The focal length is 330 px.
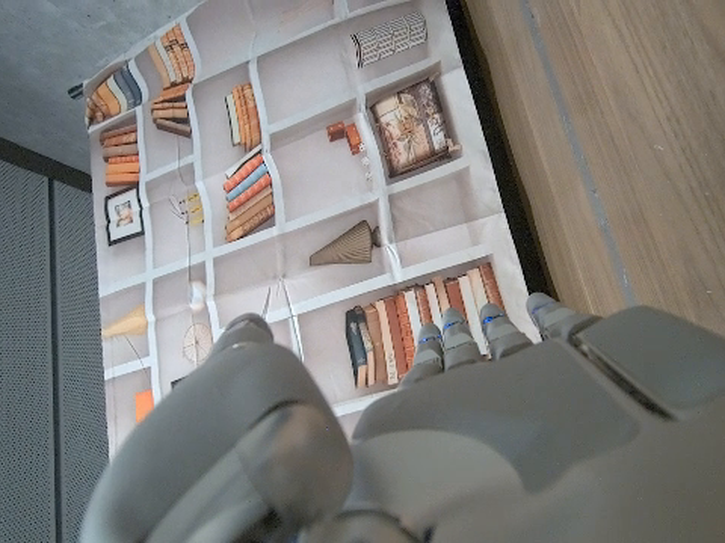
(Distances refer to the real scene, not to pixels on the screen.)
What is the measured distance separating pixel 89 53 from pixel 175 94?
570 millimetres

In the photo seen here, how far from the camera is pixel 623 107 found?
0.684ft

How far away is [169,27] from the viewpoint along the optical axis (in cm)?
82.2

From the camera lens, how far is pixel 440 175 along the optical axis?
557 mm

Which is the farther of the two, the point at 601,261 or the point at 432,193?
the point at 432,193

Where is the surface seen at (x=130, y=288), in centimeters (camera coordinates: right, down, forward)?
(-45.7, 3.5, 73.5)

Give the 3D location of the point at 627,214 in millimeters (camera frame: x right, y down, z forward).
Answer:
(201, -39, 231)

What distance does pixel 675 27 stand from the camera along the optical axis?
0.152 meters

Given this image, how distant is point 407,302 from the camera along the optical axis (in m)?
0.533

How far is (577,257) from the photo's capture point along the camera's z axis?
0.352 meters

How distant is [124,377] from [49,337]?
0.861 metres

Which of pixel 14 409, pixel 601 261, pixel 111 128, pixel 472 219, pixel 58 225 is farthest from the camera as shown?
pixel 58 225

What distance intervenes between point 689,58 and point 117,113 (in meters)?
1.031

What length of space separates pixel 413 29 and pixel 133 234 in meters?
0.668

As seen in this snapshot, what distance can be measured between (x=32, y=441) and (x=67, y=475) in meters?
0.150

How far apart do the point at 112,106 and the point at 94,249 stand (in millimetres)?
865

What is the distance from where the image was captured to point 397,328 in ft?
1.737

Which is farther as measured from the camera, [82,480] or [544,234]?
[82,480]

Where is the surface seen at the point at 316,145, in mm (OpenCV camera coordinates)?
(-80, -214, 648)

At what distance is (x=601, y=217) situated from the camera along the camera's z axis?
0.897 ft

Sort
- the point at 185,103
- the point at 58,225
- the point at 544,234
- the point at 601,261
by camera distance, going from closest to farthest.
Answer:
1. the point at 601,261
2. the point at 544,234
3. the point at 185,103
4. the point at 58,225

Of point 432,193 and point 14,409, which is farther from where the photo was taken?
point 14,409

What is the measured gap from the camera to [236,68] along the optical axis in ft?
2.469
